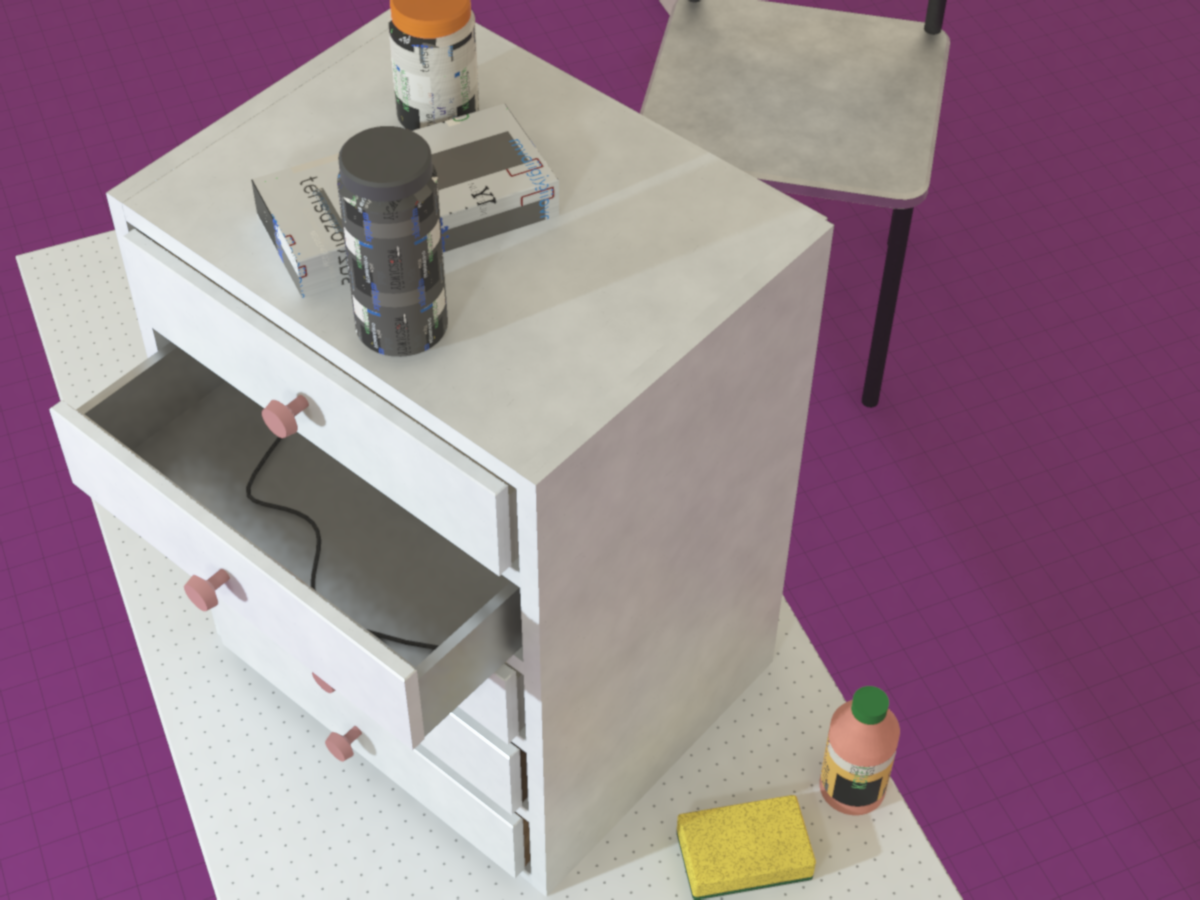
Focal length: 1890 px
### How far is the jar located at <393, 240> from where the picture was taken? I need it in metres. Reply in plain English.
I'd estimate 1.16 m.

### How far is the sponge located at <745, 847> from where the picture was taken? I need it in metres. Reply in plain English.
I'd estimate 1.59 m.

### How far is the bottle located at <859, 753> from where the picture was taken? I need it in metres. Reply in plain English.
I'd estimate 1.58 m.

